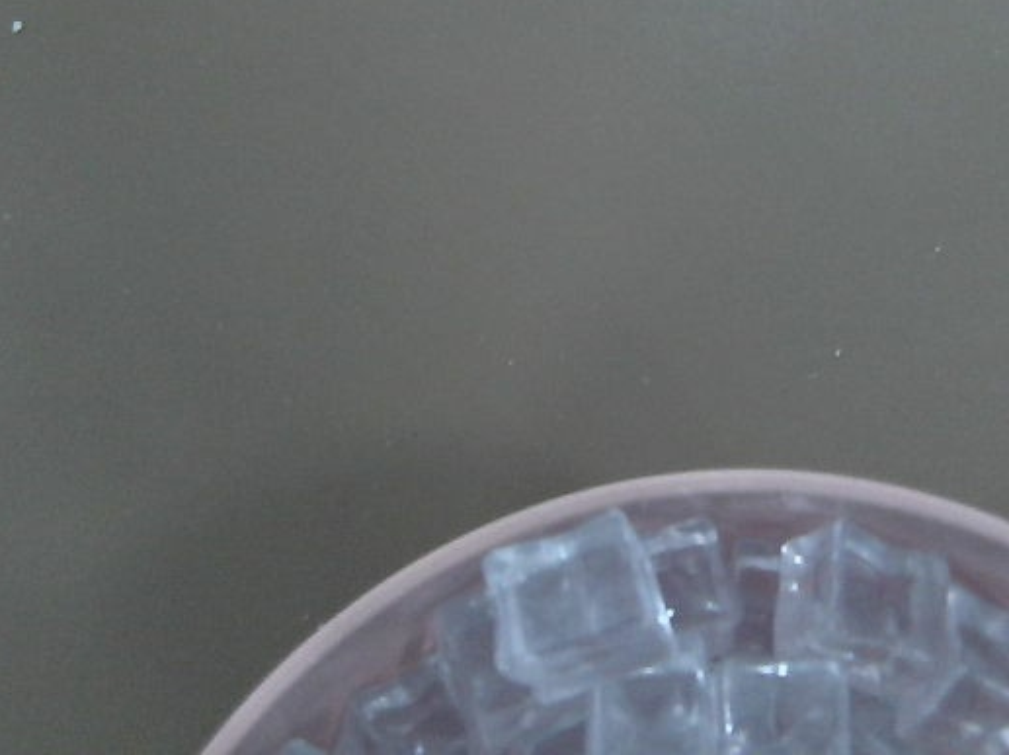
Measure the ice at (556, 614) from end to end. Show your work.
True size ≈ 3.1 cm
Endpoints: (497, 635), (656, 581)
Apparent size = √((656 − 497)² + (635 − 581)²) = 168 px
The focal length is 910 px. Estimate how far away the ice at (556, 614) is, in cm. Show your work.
Depth = focal length × true size / apparent size = 910 × 3.1 / 168 = 16.8 cm
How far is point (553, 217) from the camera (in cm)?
25.6
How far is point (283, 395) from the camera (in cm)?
24.3
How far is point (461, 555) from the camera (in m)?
0.178
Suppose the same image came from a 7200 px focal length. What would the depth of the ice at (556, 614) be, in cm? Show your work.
Depth = focal length × true size / apparent size = 7200 × 3.1 / 168 = 132.9 cm
